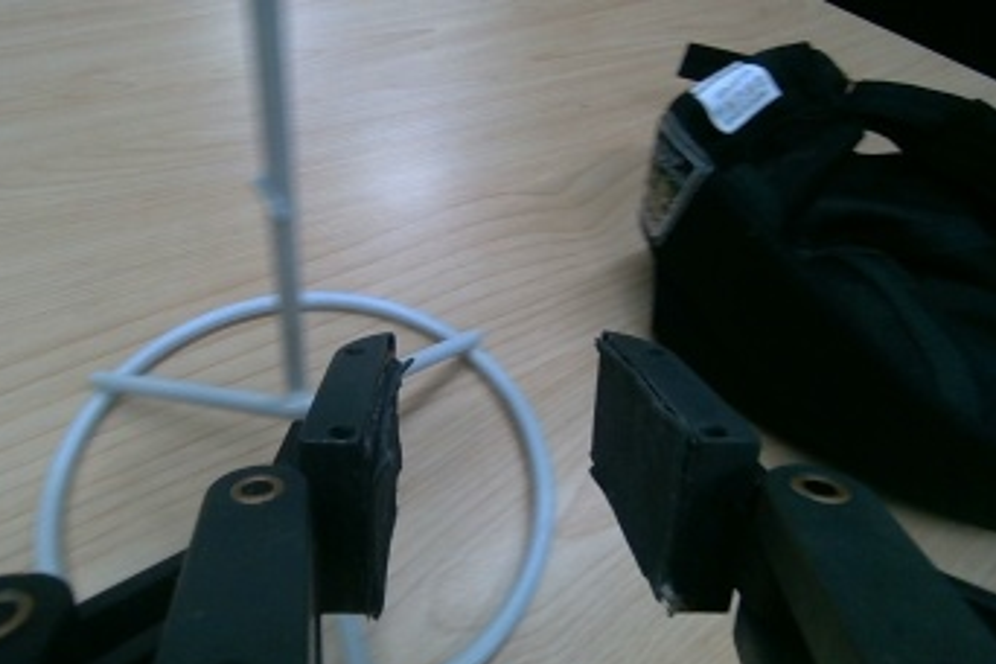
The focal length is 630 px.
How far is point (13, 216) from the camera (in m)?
0.236
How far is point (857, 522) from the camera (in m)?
0.062
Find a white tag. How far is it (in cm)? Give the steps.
Pixel: (738, 91)
Edges: (723, 71), (752, 114)
Span in pixels = sqrt((752 - 723)^2 + (114 - 71)^2) = 52 px
Physical span ≈ 1.8 cm
Distance = focal length * physical span / span in pixels = 630 * 1.8 / 52 = 21.8 cm
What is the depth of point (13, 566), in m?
0.156
